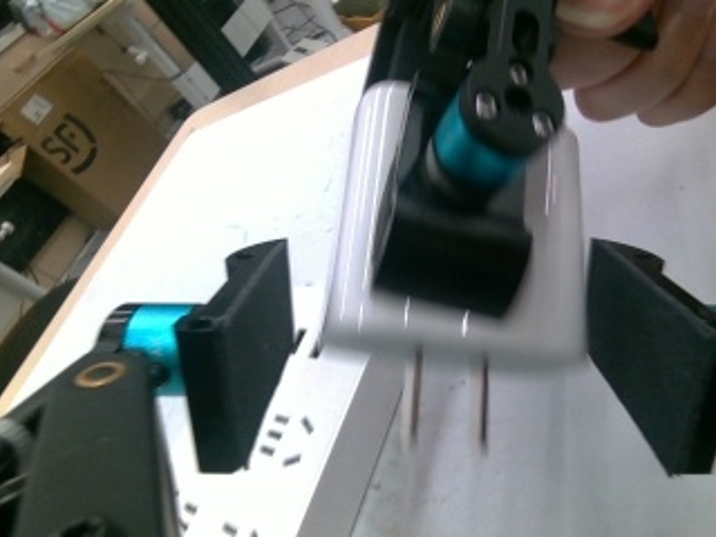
[INFO] foreground pick, point (x=544, y=327) vs the power strip at (x=303, y=448): Point (x=544, y=327)
[INFO] point (x=542, y=32) camera range: 10.0 centimetres
[INFO] viewer distance to point (x=16, y=251): 230.1 centimetres
[INFO] point (x=482, y=325) camera distance: 10.4 centimetres
[INFO] nearest pick (point (x=627, y=45), point (x=547, y=430)): Point (x=627, y=45)
[INFO] sensor-to-point (x=696, y=155) distance: 20.1 centimetres
[INFO] point (x=696, y=155) to the power strip at (x=303, y=448) straight line: 20.6 centimetres
